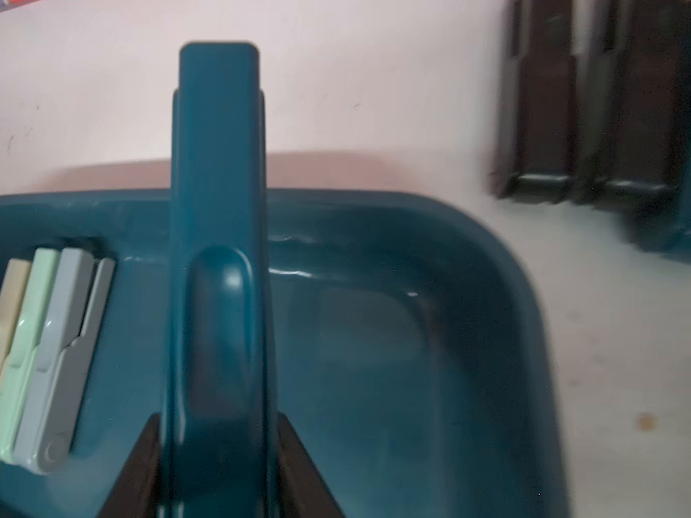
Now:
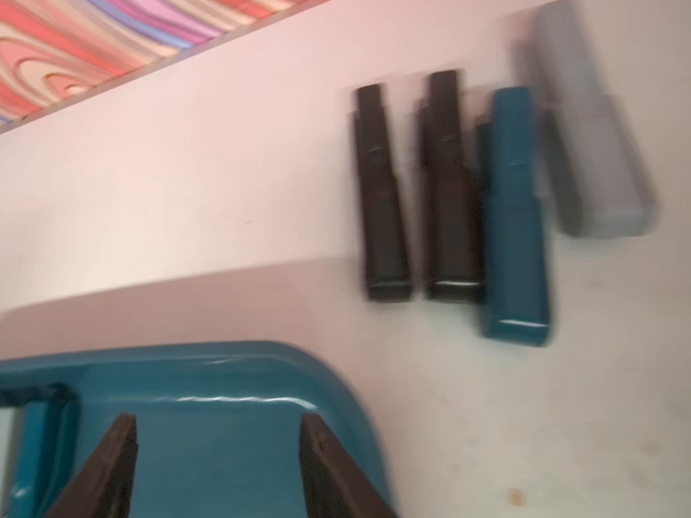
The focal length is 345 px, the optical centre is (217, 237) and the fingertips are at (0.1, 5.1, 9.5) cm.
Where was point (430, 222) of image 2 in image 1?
[609, 115]
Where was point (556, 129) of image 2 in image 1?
out of view
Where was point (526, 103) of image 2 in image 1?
out of view
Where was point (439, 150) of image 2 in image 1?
[651, 21]
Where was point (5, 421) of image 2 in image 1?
[74, 259]
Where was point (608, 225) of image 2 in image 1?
out of view
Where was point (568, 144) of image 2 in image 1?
out of view
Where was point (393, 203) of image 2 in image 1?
[567, 86]
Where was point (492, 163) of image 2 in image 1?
out of view
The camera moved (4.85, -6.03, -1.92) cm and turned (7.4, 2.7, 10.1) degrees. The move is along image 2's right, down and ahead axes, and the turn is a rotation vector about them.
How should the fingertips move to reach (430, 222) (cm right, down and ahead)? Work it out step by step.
Match in image 1: (609, 115)
Lens distortion: small
With the camera's turn undone = (609, 115) rotated by (-7.4, -2.7, -10.1) degrees = (537, 109)
Disparity in y = 109 - 222 = -113 px
Pixels from centre = 109 - 237 = -128 px
Depth = (focal length × move down - pixels from centre × move ahead) / disparity = (345 × (-6.03) - (-128) × (-1.92)) / (-113) = (-2080.35 - 245.76) / (-113) = -2326.11 / (-113) = 20.6 cm
Right of the camera = (x - centre x) × depth / focal length = (430 - 217) × 20.6 / 345 = 12.7 cm
Down from the camera = (y - centre y) × depth / focal length = (222 - 237) × 20.6 / 345 = -0.9 cm
From the fingertips = (right, down, depth) - fingertips = (12.7, -0.9, 20.6) - (0.1, 5.1, 9.5) = (12.6, -6.0, 11.1) cm
Between the fingers? no
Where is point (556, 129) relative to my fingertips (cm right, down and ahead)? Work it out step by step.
Match in image 1: out of view, so can't triangulate
Depth ≈ 21.2 cm
Right of the camera ≈ 20.9 cm
Down from the camera ≈ -6.2 cm
From the fingertips = (right, down, depth) - fingertips = (20.9, -6.2, 21.2) - (0.1, 5.1, 9.5) = (20.8, -11.3, 11.7) cm
Between the fingers? no
